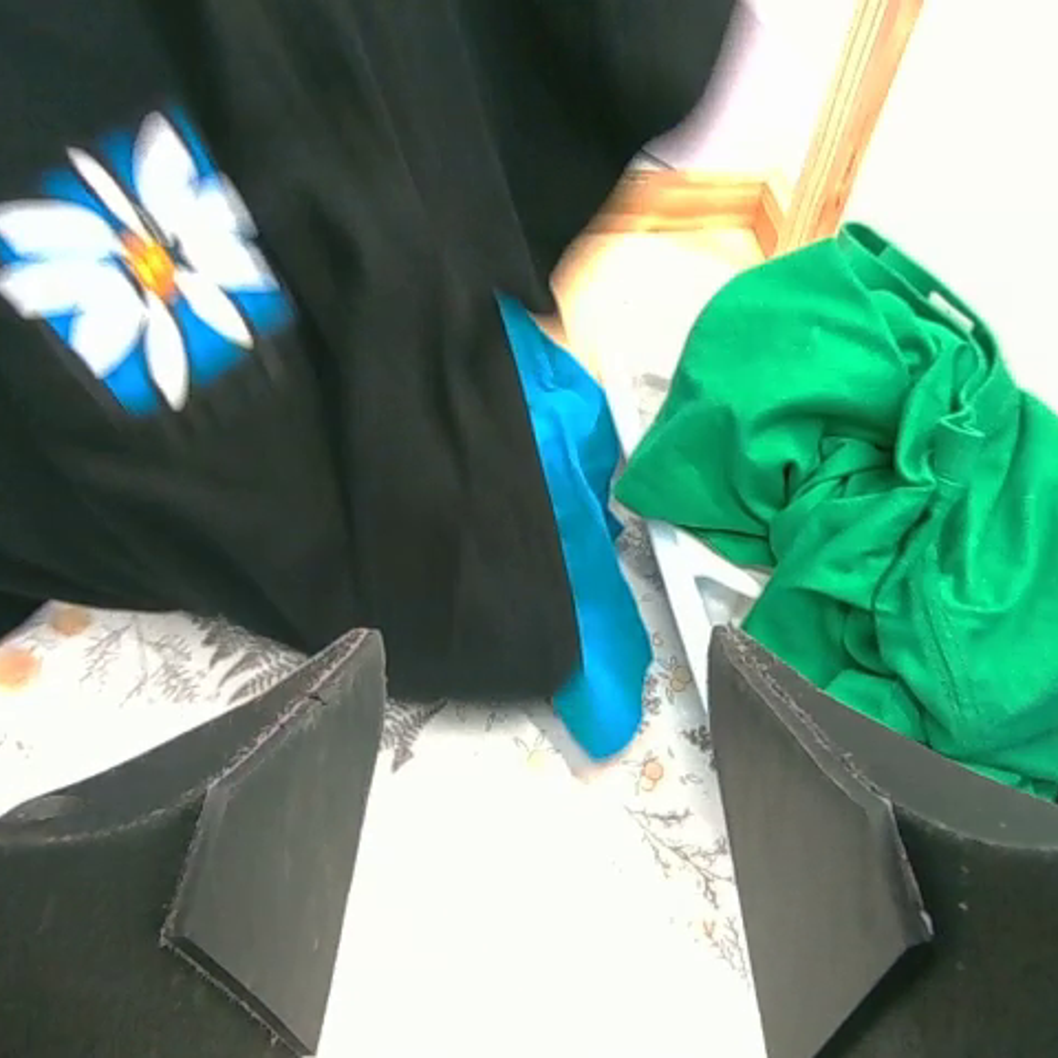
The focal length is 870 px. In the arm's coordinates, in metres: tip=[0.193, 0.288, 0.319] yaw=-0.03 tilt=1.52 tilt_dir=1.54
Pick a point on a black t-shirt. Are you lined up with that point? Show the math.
Black t-shirt: at (184, 254)
Where the gripper would land if lowered vertically: (523, 982)
Offset right in the image ≈ -0.119 m
Offset up in the image ≈ 0.167 m
Image right, in the arm's axes = (cos(yaw), sin(yaw)) = (cos(-0.03), sin(-0.03)) = (1.000, -0.030)
Image up, in the arm's axes = (-sin(yaw), cos(yaw)) = (0.030, 1.000)
Move = offset right × image right + offset up × image up = -0.119 × (1.000, -0.030) + 0.167 × (0.030, 1.000) = (-0.114, 0.171) m
New position = tip + move = (0.193, 0.288) + (-0.114, 0.171) = (0.079, 0.459) m
Distance to move = √((-0.114)² + 0.171²) = 0.206 m
Lined up (within 0.02 m)? 0.206 ≥ 0.02, so no
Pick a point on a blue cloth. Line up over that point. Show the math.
Blue cloth: at (600, 704)
Where the gripper would land if lowered vertically: (523, 982)
Offset right in the image ≈ 0.034 m
Offset up in the image ≈ 0.119 m
Image right, in the arm's axes = (cos(yaw), sin(yaw)) = (cos(-0.03), sin(-0.03)) = (1.000, -0.030)
Image up, in the arm's axes = (-sin(yaw), cos(yaw)) = (0.030, 1.000)
Move = offset right × image right + offset up × image up = 0.034 × (1.000, -0.030) + 0.119 × (0.030, 1.000) = (0.038, 0.118) m
New position = tip + move = (0.193, 0.288) + (0.038, 0.118) = (0.231, 0.406) m
Distance to move = √(0.038² + 0.118²) = 0.124 m
Lined up already (within 0.02 m)? 0.124 ≥ 0.02, so no
